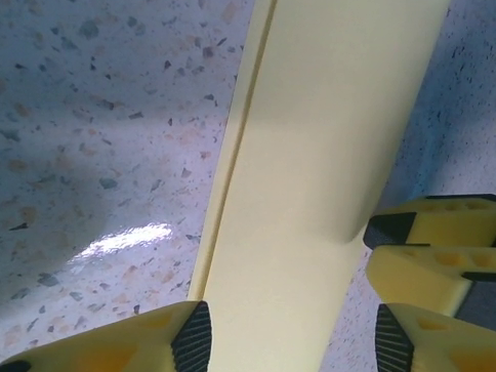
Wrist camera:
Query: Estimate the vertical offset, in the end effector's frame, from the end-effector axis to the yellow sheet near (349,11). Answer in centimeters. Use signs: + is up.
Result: 6.1
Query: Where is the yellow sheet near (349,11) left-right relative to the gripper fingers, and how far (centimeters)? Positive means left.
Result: -1.8
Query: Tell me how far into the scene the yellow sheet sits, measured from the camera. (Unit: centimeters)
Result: 13.3
